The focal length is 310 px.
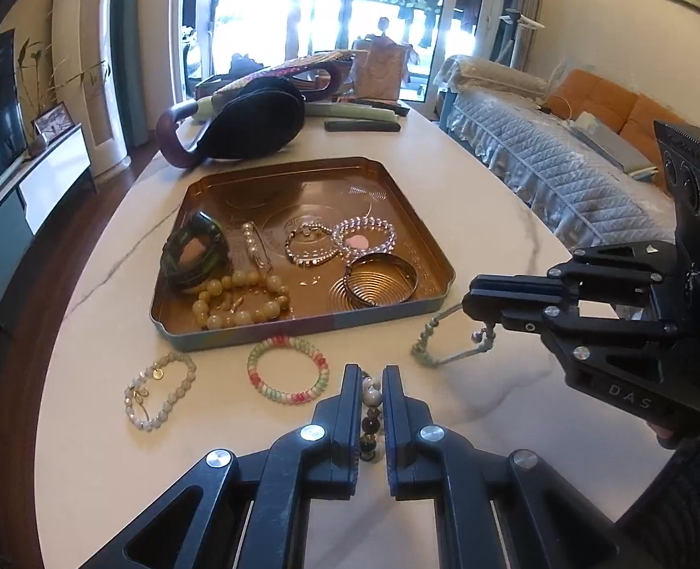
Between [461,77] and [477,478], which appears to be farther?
[461,77]

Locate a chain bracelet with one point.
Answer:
(309, 247)

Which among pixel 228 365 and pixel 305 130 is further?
pixel 305 130

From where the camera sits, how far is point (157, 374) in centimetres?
18.2

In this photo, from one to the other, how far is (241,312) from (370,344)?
0.10m

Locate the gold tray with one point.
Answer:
(426, 298)

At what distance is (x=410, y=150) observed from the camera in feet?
1.58

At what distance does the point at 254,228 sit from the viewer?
0.972ft

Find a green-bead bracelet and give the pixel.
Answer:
[430, 341]

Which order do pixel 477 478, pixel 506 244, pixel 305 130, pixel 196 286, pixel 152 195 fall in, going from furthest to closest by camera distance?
1. pixel 305 130
2. pixel 152 195
3. pixel 506 244
4. pixel 196 286
5. pixel 477 478

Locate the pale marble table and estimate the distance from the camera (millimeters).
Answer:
[493,224], 341 millimeters

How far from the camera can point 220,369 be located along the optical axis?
19.2 cm

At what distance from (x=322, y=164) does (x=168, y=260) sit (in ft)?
0.77

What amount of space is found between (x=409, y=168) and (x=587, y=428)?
398mm

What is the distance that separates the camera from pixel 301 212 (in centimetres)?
32.1

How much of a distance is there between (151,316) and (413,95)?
2.49m

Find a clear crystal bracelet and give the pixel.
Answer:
[365,236]

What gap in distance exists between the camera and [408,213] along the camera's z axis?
1.052ft

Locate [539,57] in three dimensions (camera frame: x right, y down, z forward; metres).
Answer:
(1.317, -1.662, 1.411)

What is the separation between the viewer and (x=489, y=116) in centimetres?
111.8

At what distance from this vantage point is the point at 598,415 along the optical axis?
0.568 ft

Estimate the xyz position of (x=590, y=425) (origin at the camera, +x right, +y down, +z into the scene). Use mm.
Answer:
(191, 113, 168)

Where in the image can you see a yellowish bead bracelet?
(242, 298)
